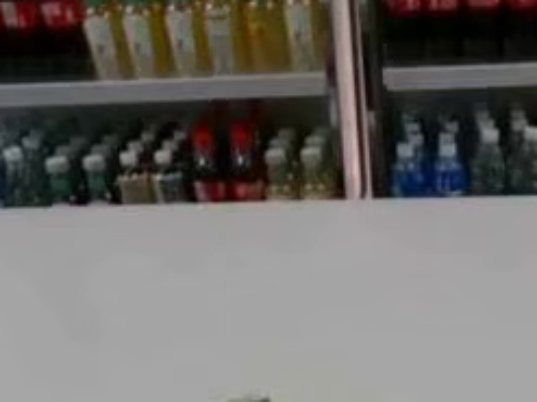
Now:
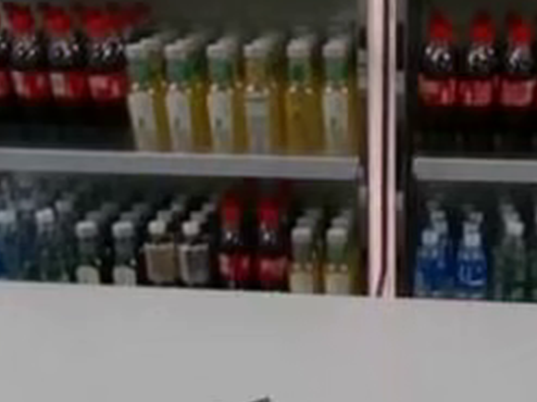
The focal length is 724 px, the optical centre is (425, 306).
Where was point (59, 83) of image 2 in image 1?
[10, 12]
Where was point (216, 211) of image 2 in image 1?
[187, 138]
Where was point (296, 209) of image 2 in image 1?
[268, 131]
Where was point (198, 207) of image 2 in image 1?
[169, 135]
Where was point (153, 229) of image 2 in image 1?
[124, 160]
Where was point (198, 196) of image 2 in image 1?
[169, 124]
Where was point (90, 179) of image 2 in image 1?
[55, 113]
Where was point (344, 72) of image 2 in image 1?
out of view
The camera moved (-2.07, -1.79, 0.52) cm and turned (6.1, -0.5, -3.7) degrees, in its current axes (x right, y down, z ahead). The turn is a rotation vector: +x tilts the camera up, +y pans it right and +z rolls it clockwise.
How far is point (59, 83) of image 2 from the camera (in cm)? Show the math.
In image 1: (10, 12)
Lens distortion: small
With the camera's turn undone = (10, 12) rotated by (-6.1, 0.5, 3.7) degrees = (50, 75)
Disparity in x = 50 − 59 = -9 px, too small to triangulate
Estimated depth ≈ 133.2 cm
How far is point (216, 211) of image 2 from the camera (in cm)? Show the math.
In image 1: (187, 138)
Lens distortion: small
With the camera's turn undone = (187, 138) rotated by (-6.1, 0.5, 3.7) degrees = (207, 204)
Disparity in x = 207 − 216 = -9 px, too small to triangulate
Estimated depth ≈ 153.7 cm
